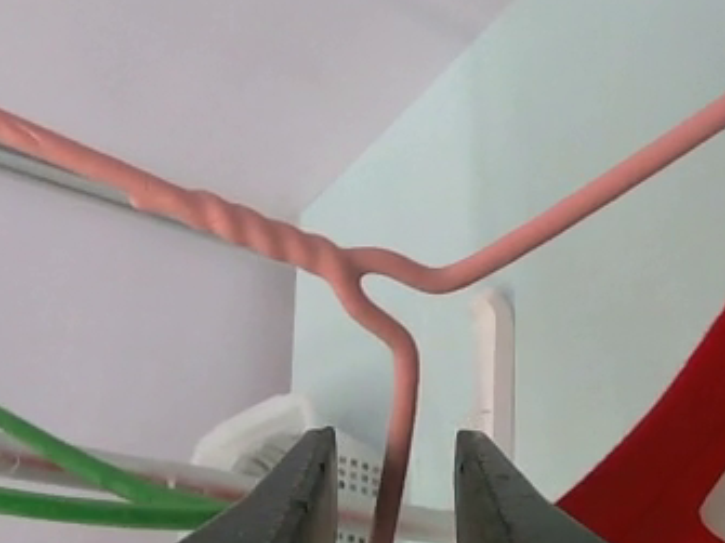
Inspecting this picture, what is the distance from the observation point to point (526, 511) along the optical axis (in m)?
0.101

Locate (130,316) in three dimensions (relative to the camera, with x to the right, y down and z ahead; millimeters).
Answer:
(-266, 54, 986)

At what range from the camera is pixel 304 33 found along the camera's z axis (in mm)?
830

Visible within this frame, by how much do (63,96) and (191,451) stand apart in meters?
0.402

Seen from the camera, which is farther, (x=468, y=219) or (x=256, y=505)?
(x=468, y=219)

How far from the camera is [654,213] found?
55.4 cm

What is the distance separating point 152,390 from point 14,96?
342 millimetres

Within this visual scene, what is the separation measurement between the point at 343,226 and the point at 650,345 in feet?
1.628

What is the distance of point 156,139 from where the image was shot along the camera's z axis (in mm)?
968

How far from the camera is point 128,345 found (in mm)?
968

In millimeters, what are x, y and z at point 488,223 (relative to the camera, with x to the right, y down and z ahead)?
(106, -39, 719)

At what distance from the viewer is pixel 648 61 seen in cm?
60.5

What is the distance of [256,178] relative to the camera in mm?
1028

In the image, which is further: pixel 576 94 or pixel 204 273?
pixel 204 273

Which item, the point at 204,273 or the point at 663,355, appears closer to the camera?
the point at 663,355

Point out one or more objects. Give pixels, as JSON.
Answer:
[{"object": "hanger", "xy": [405, 390]}]

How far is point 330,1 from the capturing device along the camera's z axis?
796mm

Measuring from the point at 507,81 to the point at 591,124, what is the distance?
0.450 ft
